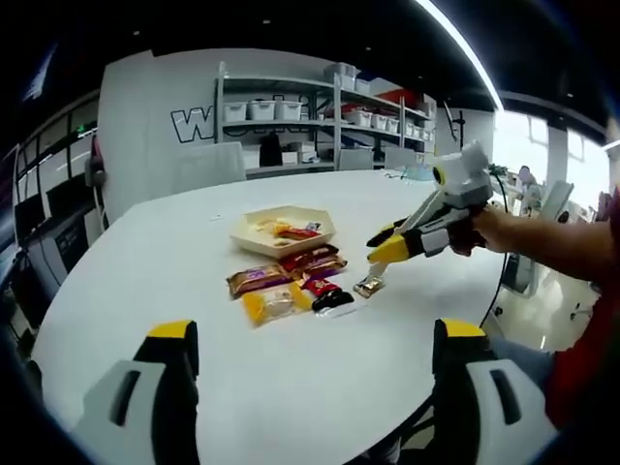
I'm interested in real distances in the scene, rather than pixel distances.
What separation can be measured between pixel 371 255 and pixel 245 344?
174mm

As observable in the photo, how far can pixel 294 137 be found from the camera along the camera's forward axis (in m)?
2.780

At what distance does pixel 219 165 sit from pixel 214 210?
2.029 feet

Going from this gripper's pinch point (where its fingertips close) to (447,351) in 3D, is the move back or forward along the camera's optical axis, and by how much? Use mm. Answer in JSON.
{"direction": "back", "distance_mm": 62}

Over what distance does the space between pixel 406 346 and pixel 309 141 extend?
112.30 inches

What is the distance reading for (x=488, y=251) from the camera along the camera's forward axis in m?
0.334

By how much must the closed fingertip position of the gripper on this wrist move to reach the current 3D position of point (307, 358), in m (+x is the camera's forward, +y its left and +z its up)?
(0.045, 0.003, -0.070)

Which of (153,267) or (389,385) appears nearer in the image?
(389,385)

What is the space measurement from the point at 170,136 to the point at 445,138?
5633mm

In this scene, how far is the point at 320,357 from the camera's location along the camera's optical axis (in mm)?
170

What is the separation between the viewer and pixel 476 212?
19.0 centimetres

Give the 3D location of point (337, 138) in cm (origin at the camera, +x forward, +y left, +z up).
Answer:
(239.3, -30.9, 119.6)

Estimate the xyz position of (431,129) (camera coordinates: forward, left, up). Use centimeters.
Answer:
(390.2, -287.6, 250.4)

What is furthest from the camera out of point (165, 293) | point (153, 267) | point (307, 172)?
point (307, 172)

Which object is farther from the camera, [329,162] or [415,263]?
[329,162]

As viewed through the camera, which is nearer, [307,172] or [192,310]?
[192,310]

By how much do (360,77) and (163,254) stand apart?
3977mm

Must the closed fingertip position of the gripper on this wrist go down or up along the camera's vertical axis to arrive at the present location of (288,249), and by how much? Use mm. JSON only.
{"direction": "up", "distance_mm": 23}

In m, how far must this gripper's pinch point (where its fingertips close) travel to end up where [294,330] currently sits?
0.098

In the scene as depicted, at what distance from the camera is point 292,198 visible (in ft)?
2.360

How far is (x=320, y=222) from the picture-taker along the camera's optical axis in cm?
45.6

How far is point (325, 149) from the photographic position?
119.51 inches

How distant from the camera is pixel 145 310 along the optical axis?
200 mm

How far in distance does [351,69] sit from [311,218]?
9.742 ft

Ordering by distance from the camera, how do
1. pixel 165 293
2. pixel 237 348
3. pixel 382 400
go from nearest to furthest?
pixel 382 400, pixel 237 348, pixel 165 293

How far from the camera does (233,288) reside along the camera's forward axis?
255mm

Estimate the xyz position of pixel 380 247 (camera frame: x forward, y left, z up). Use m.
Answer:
(0.232, -0.079, -0.018)
